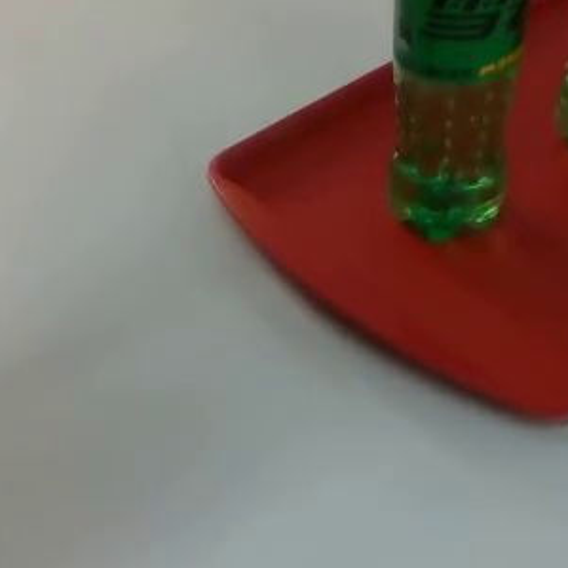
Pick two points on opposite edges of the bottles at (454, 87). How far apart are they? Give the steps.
Real size ≈ 5.4 cm
Endpoints: (395, 86), (511, 89)
Size in the image = √((511 - 395)² + (89 - 86)²) = 116 px
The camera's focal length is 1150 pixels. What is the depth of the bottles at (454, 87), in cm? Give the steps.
Distance = focal length · real size / size in the image = 1150 · 5.4 / 116 = 53.5 cm
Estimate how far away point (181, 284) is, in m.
0.59
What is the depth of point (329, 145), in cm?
66.4
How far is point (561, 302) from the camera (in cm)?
56.8
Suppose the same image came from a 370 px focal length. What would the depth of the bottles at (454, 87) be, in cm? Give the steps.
Distance = focal length · real size / size in the image = 370 · 5.4 / 116 = 17.2 cm
